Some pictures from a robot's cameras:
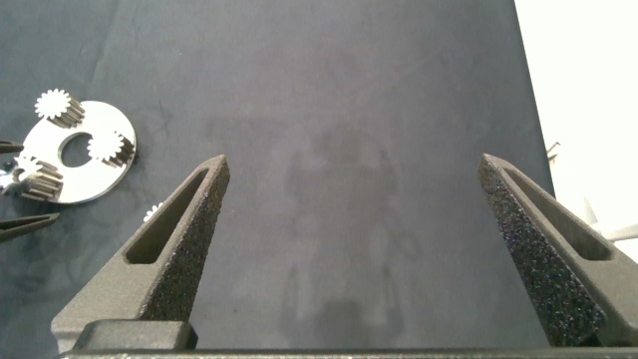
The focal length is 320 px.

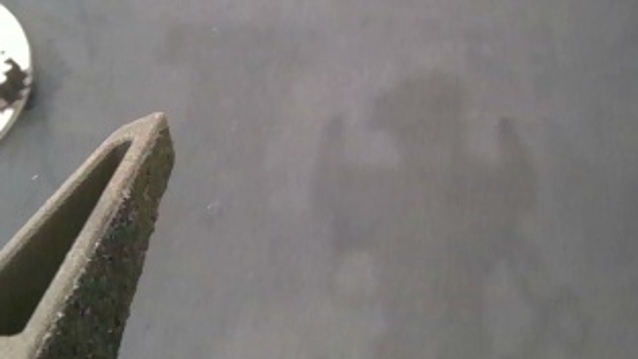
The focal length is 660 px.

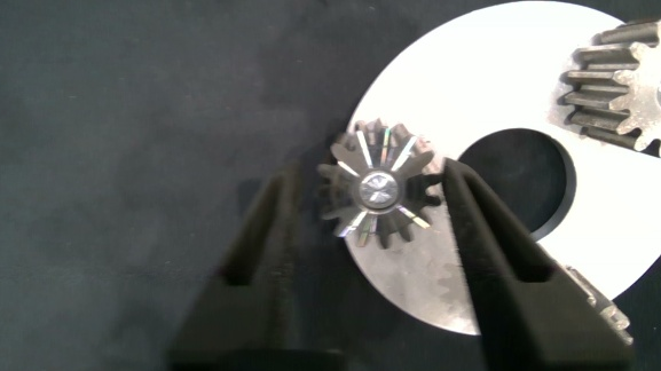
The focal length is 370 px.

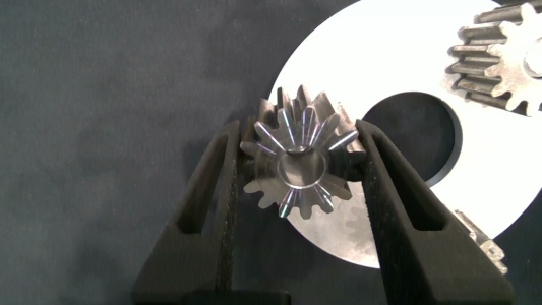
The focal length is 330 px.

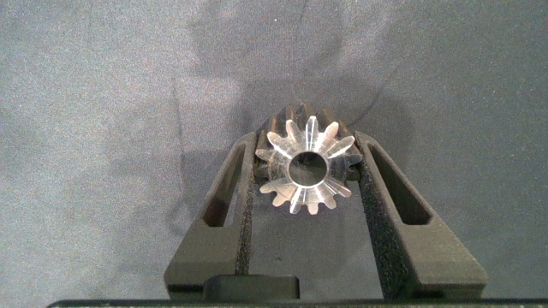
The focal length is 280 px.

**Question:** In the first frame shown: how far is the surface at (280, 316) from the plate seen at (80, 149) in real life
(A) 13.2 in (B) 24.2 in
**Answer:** (A)

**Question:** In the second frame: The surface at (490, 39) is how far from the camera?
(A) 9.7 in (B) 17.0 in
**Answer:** (B)

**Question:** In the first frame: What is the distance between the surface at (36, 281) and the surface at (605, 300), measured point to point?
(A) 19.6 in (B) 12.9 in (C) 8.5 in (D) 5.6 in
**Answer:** (A)

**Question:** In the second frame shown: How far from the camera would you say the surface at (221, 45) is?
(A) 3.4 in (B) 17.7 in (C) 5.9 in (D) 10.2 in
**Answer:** (B)

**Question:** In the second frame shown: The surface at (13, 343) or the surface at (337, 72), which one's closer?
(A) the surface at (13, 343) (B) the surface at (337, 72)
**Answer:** (A)

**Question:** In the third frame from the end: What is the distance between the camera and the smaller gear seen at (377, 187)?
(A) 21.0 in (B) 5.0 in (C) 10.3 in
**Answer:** (B)

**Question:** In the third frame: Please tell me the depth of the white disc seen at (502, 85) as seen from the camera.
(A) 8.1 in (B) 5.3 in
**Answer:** (B)

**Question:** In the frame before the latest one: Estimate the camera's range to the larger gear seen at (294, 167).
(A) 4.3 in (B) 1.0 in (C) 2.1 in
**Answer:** (A)

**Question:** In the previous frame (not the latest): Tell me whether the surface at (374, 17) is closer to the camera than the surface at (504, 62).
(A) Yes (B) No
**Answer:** (B)

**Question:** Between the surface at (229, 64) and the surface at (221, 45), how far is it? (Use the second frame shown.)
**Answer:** 0.6 in

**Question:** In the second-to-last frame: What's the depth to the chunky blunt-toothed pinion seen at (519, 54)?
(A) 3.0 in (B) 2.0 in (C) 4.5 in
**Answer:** (C)

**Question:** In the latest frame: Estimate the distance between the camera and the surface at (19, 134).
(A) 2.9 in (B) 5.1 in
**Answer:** (B)

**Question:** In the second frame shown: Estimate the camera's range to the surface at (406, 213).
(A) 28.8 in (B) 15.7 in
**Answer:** (B)

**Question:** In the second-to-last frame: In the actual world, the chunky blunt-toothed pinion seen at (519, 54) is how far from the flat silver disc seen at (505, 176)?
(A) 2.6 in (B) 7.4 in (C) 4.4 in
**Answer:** (A)

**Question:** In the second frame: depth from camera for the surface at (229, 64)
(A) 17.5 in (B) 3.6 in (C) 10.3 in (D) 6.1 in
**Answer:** (A)

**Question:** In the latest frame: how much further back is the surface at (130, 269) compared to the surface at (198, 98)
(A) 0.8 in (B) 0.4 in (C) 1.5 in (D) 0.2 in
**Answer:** (C)

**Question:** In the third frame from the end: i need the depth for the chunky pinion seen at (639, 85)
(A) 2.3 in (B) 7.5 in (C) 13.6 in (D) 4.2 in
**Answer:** (D)

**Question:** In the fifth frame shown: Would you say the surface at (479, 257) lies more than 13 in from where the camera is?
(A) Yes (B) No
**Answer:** (B)

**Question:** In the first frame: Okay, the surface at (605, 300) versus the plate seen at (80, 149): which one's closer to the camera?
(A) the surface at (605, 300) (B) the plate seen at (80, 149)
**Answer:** (A)

